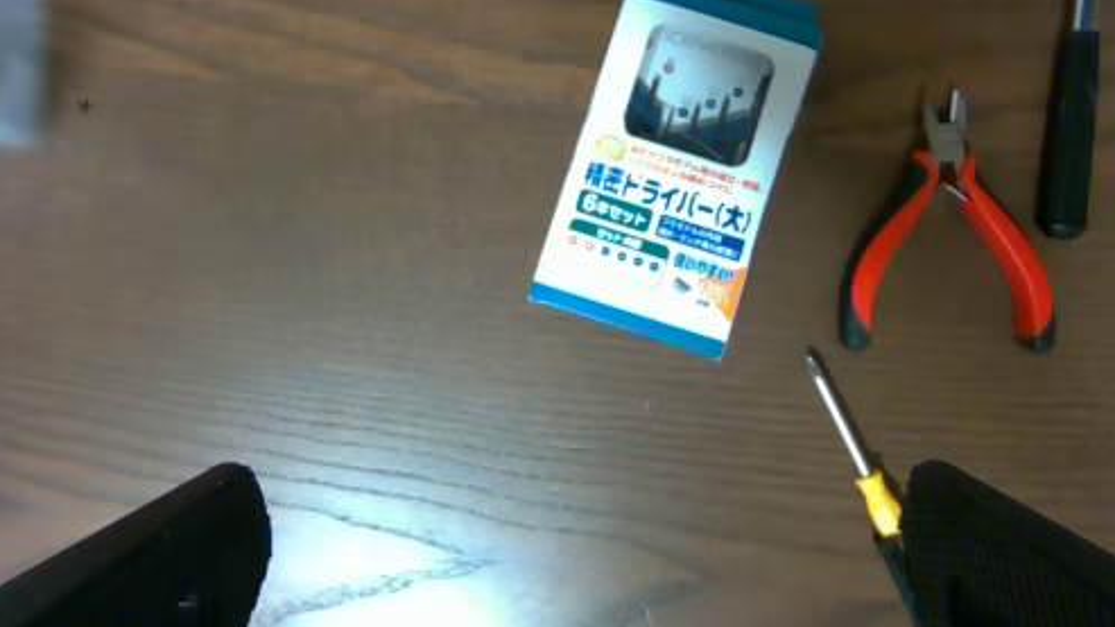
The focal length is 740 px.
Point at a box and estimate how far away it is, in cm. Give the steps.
Location: (715, 46)
Opposite edges: (584, 125), (772, 184)
Size in pixels = √((772 − 584)² + (184 − 125)²) = 197 px
True size ≈ 7.3 cm
Distance = focal length × true size ÷ size in pixels = 740 × 7.3 ÷ 197 = 27.4 cm
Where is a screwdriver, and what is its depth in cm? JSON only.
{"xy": [1066, 164], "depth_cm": 28.5}
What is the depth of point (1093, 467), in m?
0.289
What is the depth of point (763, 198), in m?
0.272
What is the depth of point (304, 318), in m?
0.295
